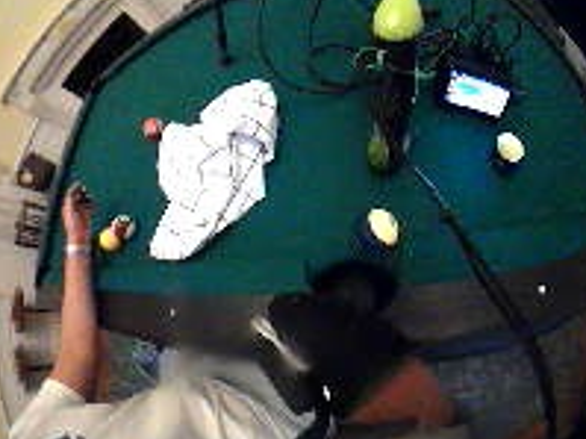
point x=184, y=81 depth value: 58.2 centimetres
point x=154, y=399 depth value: 29.0 centimetres
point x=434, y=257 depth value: 29.9 centimetres
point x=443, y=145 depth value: 33.6 centimetres
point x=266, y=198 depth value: 39.5 centimetres
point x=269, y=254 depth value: 36.3 centimetres
